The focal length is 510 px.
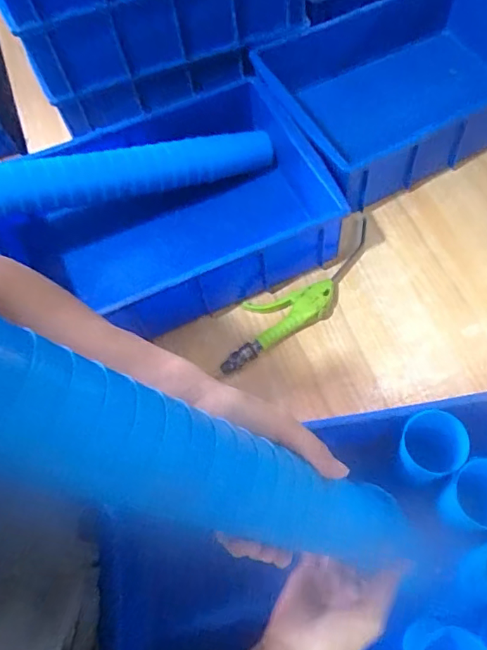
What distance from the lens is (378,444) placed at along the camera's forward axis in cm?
49.1

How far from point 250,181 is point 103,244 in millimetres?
222

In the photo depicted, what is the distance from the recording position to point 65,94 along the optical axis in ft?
2.349

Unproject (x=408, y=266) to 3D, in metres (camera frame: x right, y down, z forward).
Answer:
(0.229, -0.080, 0.682)

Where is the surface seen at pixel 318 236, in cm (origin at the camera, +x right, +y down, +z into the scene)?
(9.6, -10.9, 62.8)

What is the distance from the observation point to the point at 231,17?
2.338ft

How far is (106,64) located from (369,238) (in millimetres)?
413

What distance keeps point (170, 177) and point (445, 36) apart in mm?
520

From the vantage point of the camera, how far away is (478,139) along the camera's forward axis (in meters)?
0.723

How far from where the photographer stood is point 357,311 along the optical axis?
66.0 cm

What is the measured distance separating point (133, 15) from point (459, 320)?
0.562 metres

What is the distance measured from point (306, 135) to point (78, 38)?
299mm

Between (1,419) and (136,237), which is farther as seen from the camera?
(136,237)

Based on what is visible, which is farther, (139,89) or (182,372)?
(139,89)

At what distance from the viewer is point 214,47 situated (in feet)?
2.376

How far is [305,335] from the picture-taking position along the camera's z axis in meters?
0.653

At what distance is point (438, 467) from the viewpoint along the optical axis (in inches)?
18.41

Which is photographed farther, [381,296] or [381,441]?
[381,296]

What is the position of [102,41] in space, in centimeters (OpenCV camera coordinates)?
(-17.1, -35.3, 67.8)

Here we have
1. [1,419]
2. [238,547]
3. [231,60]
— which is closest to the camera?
[1,419]

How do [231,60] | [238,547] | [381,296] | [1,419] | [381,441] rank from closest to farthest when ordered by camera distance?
[1,419]
[238,547]
[381,441]
[381,296]
[231,60]

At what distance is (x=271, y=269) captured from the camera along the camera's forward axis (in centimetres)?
67.3

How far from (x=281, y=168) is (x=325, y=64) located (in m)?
0.215
